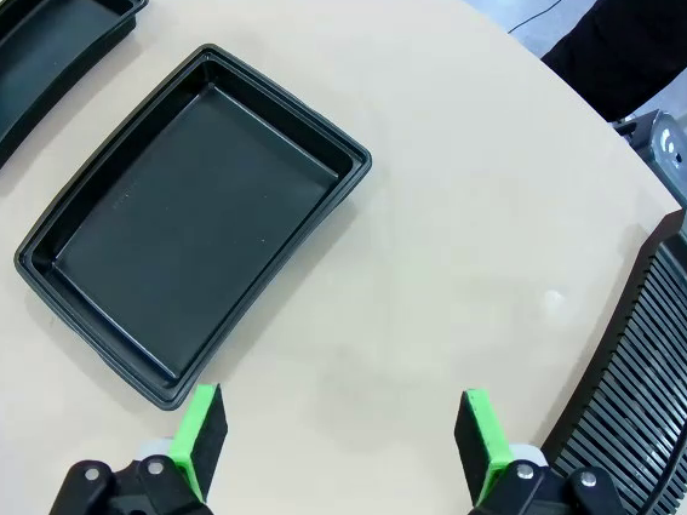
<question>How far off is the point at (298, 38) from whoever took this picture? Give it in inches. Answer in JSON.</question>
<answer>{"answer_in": 12}</answer>
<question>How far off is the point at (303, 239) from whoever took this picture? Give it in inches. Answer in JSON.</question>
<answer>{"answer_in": 9}</answer>
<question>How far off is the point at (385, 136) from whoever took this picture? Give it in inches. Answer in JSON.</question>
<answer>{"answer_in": 12}</answer>
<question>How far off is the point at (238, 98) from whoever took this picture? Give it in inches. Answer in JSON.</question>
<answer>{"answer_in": 11}</answer>
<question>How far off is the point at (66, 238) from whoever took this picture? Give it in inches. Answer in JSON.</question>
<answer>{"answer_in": 9}</answer>
